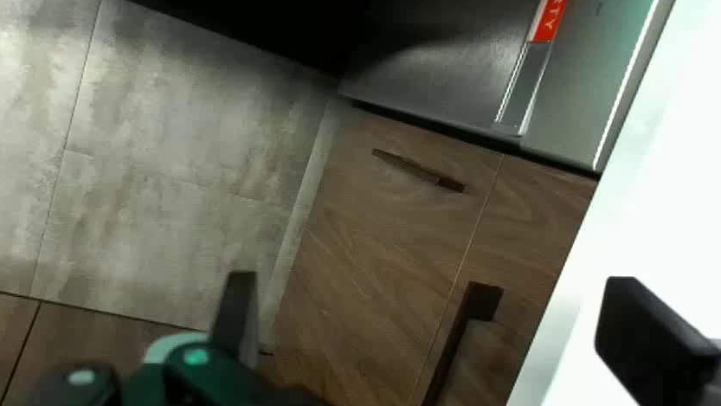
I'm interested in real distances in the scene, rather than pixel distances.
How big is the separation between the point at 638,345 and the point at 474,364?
48.8 centimetres

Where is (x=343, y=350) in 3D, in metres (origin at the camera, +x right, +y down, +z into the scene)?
(-0.026, 0.214, 0.913)

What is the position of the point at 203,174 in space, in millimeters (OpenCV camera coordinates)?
(-310, -56, 1234)

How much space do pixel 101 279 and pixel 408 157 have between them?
0.700 m

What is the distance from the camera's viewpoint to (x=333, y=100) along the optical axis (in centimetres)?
127.1

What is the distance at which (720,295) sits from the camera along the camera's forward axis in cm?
49.3

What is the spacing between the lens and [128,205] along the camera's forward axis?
3.936ft

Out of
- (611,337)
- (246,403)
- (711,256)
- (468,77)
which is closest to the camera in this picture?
(246,403)

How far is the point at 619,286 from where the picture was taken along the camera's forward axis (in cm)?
15.6

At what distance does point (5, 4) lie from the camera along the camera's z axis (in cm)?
105.5

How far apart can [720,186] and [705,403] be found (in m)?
0.456

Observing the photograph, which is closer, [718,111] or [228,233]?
[718,111]

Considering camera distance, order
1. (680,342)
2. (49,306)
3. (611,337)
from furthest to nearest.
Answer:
(49,306) → (611,337) → (680,342)

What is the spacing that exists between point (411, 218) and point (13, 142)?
2.497ft

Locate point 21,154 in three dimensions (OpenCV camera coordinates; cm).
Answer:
(-62.0, -8.9, 111.7)

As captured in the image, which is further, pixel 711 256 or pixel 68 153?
pixel 68 153

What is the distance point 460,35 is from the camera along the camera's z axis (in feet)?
2.620

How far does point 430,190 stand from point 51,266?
0.797m

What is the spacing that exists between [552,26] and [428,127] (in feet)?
0.833

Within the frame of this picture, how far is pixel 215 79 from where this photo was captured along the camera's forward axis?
119.8 centimetres

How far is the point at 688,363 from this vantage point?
13.0 centimetres

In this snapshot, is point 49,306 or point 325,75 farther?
point 325,75

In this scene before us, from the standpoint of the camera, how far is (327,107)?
1.280 m
